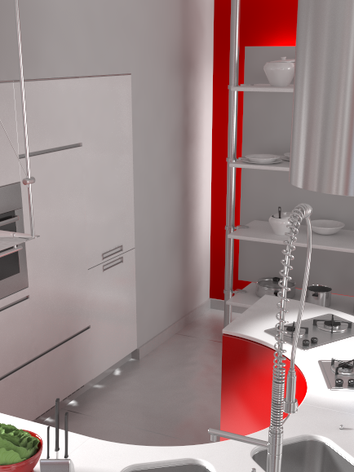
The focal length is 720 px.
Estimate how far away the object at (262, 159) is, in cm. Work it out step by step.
Endpoints: (242, 159), (281, 159)
Actual size ≈ 27.2 cm
Apparent size = 281 − 242 = 39 px
Depth = focal length × actual size / apparent size = 720 × 27.2 / 39 = 502.2 cm
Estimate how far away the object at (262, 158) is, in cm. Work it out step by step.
Endpoints: (243, 158), (281, 159)
Actual size ≈ 26.2 cm
Apparent size = √((281 − 243)² + (159 − 158)²) = 38 px
Depth = focal length × actual size / apparent size = 720 × 26.2 / 38 = 496.4 cm
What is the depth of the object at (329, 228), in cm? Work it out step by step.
Endpoints: (311, 226), (344, 226)
Actual size ≈ 23.9 cm
Apparent size = 344 − 311 = 33 px
Depth = focal length × actual size / apparent size = 720 × 23.9 / 33 = 521.5 cm
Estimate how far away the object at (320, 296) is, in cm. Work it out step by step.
Endpoints: (306, 295), (331, 295)
Actual size ≈ 18.6 cm
Apparent size = 331 − 306 = 25 px
Depth = focal length × actual size / apparent size = 720 × 18.6 / 25 = 535.7 cm
